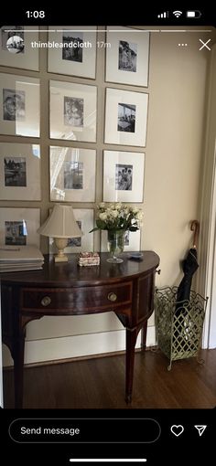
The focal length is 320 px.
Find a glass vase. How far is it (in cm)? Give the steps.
Pixel: (115, 245)
Edge pixels: (114, 263), (116, 229)
Size in the image = √((116 - 114)² + (263 - 229)²) = 34 px
Real size ≈ 20.5 cm
Depth = focal length × real size / size in the image = 320 × 20.5 / 34 = 192.9 cm
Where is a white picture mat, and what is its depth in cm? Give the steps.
Pixel: (59, 111)
Edge pixels: (68, 82), (78, 140)
Size in the image = √((78 - 68)² + (140 - 82)²) = 59 px
Real size ≈ 36.6 cm
Depth = focal length × real size / size in the image = 320 × 36.6 / 59 = 198.5 cm
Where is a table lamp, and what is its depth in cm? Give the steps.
Pixel: (60, 228)
Edge pixels: (59, 261), (61, 204)
Size in the image = √((61 - 59)² + (261 - 204)²) = 57 px
Real size ≈ 32.8 cm
Depth = focal length × real size / size in the image = 320 × 32.8 / 57 = 184.1 cm
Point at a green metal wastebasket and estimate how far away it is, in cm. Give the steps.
Pixel: (178, 323)
Edge pixels: (177, 287), (180, 358)
Size in the image = √((180 - 177)² + (358 - 287)²) = 71 px
Real size ≈ 50.6 cm
Depth = focal length × real size / size in the image = 320 × 50.6 / 71 = 228.1 cm
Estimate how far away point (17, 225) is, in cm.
201.0
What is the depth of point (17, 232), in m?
2.014
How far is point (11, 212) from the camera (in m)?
1.993
